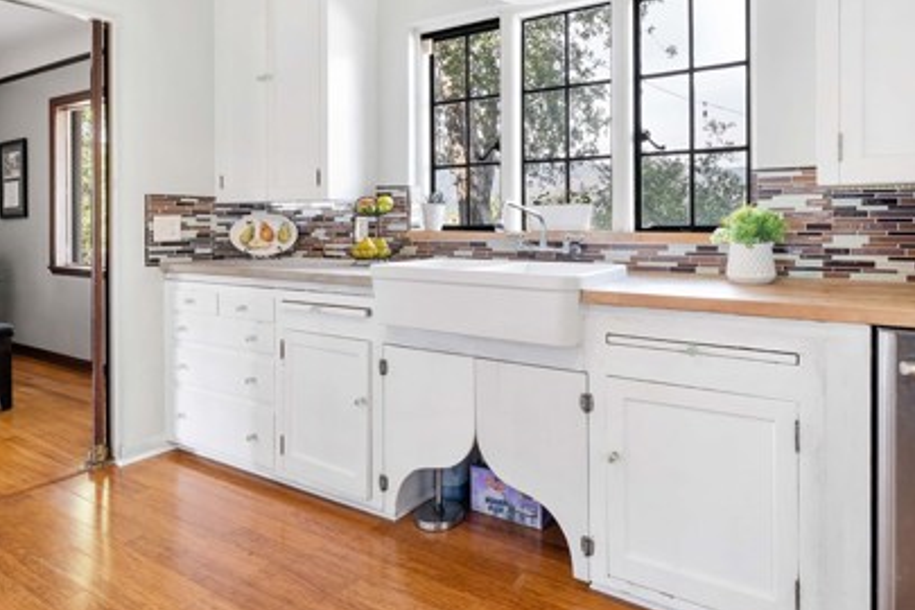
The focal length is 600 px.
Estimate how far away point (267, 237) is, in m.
3.350
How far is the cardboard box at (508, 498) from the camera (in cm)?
233.2
